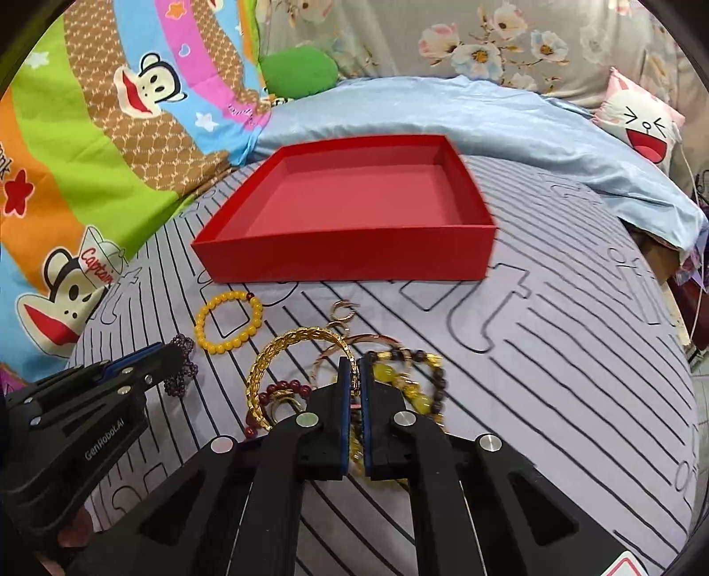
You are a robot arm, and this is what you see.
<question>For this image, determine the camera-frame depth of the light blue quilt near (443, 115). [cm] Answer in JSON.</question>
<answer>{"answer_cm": 45.2}</answer>
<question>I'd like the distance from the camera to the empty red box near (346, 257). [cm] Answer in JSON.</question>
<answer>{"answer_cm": 19.5}</answer>
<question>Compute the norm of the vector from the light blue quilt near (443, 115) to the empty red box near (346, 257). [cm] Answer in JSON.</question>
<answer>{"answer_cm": 46.7}</answer>
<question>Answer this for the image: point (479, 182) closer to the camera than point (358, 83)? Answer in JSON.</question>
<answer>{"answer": true}</answer>
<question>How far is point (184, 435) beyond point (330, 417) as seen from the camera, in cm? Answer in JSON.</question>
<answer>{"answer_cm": 6.4}</answer>
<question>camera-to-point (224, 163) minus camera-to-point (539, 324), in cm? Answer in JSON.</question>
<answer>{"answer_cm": 28.8}</answer>
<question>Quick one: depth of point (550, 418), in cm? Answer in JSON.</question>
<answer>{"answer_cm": 12.3}</answer>
